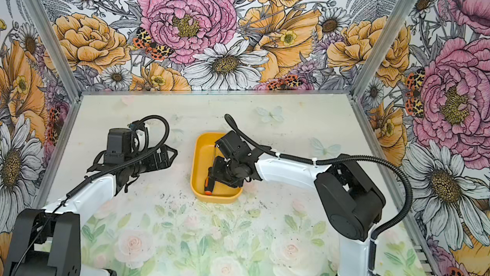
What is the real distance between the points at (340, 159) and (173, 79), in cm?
82.1
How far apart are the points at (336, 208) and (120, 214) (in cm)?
64.4
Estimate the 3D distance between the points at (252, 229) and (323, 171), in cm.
41.8
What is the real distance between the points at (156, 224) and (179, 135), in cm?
33.8
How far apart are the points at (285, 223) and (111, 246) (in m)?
0.515
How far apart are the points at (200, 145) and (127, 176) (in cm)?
37.4
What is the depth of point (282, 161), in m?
0.635
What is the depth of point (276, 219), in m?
0.899
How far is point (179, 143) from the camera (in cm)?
108.1
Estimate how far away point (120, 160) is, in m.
0.712
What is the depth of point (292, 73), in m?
1.218
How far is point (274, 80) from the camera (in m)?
1.241
